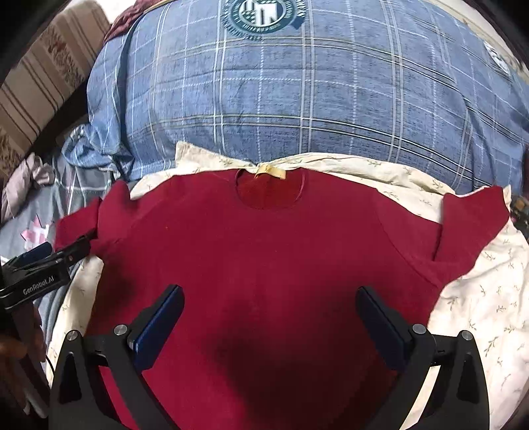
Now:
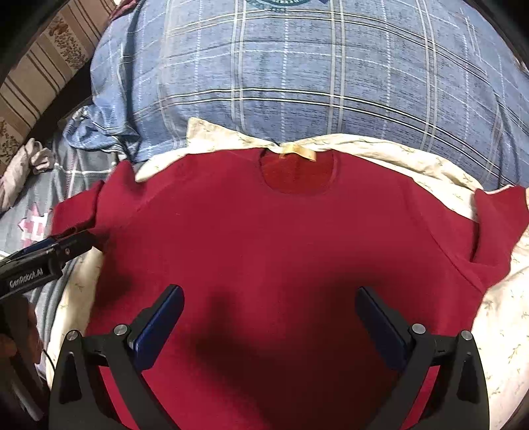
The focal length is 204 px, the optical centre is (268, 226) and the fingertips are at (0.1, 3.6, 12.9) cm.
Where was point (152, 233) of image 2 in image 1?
[146, 244]
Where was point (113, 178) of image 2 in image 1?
[109, 196]
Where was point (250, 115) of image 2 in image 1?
[230, 138]
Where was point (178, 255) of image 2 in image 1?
[169, 262]
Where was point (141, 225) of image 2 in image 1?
[137, 237]
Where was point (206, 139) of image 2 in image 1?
[191, 161]
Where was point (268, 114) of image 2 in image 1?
[246, 138]
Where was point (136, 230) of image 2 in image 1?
[133, 241]
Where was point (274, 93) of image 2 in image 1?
[251, 118]
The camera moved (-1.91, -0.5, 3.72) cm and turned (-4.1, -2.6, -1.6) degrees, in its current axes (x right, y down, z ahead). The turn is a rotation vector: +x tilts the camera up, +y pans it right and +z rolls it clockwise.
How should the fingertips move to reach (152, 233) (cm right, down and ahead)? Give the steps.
In image 1: (146, 244)
Lens distortion: too large to triangulate
Depth by eye ≈ 17.5 cm
Right of the camera ≈ -11.2 cm
Down from the camera ≈ 0.7 cm
Offset = (right, down, depth) - fingertips = (-11.2, 0.7, 17.5) - (0.1, 3.6, 12.9) = (-11.3, -2.9, 4.6) cm
Between the fingers? no
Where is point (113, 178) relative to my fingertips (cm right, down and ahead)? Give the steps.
In image 1: (109, 196)
Lens distortion: too large to triangulate
Depth by eye ≈ 21.9 cm
Right of the camera ≈ -21.7 cm
Down from the camera ≈ -6.6 cm
Offset = (right, down, depth) - fingertips = (-21.7, -6.6, 21.9) - (0.1, 3.6, 12.9) = (-21.8, -10.2, 9.0) cm
Between the fingers? no
